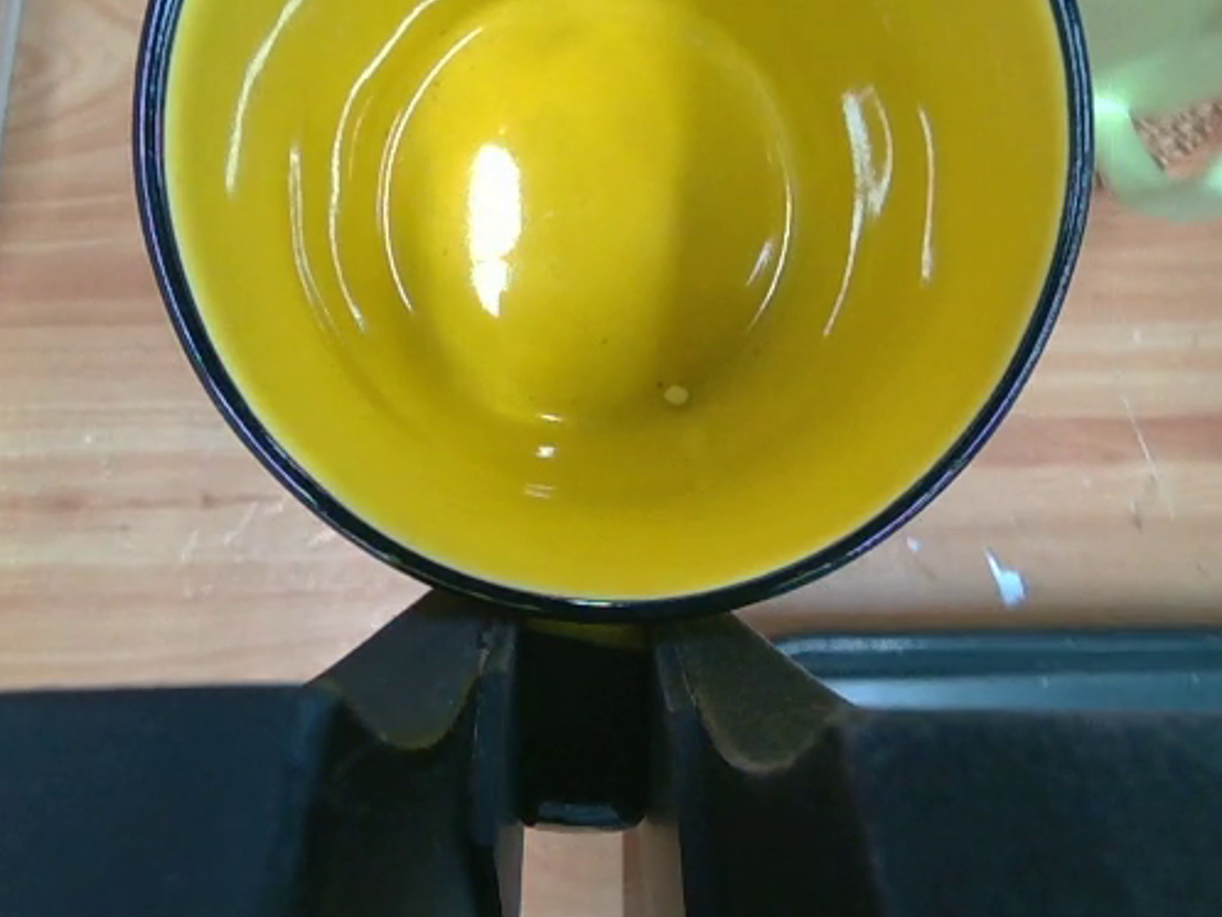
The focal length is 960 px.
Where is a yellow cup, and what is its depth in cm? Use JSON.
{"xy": [613, 178], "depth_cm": 13.9}
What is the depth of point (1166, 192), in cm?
19.2
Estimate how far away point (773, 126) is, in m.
0.136
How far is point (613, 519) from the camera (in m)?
0.117
